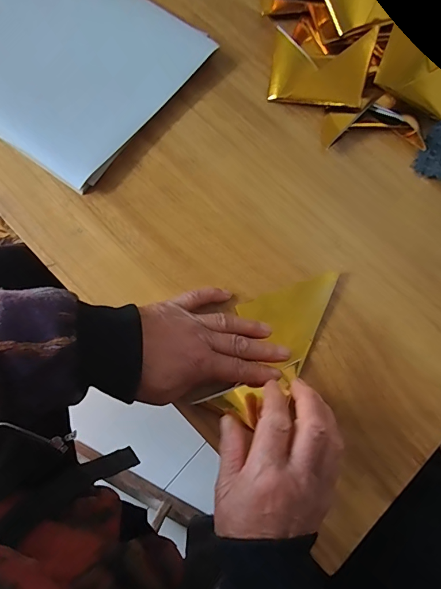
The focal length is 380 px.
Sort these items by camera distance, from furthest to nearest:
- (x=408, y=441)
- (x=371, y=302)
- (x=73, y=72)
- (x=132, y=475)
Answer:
(x=132, y=475), (x=73, y=72), (x=371, y=302), (x=408, y=441)

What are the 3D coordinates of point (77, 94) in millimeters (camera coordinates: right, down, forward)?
(-177, -247, 467)

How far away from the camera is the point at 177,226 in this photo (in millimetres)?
362

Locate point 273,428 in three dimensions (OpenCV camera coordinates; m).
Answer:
(0.038, 0.095, 0.268)

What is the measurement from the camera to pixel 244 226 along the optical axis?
36.5cm

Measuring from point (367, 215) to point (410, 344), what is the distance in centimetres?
13.0

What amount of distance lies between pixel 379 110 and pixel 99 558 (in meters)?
0.47

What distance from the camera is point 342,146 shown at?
388 millimetres

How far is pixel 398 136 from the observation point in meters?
0.39

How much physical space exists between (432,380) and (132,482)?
59.0cm

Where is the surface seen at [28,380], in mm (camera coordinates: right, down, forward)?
(-119, 53, 234)

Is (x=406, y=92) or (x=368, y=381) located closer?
(x=368, y=381)

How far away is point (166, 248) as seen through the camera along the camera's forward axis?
358mm

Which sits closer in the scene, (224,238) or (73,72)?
(224,238)

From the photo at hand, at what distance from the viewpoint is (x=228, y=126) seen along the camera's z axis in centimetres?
39.1

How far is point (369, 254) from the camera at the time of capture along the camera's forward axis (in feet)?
1.20

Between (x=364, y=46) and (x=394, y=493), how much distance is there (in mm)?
409

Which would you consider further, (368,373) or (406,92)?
(406,92)

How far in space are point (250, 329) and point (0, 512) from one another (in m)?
0.25

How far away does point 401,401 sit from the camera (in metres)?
0.33

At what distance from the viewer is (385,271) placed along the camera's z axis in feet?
1.19

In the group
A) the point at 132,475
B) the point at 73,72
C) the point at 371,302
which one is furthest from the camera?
the point at 132,475

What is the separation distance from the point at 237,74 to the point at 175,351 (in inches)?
12.16
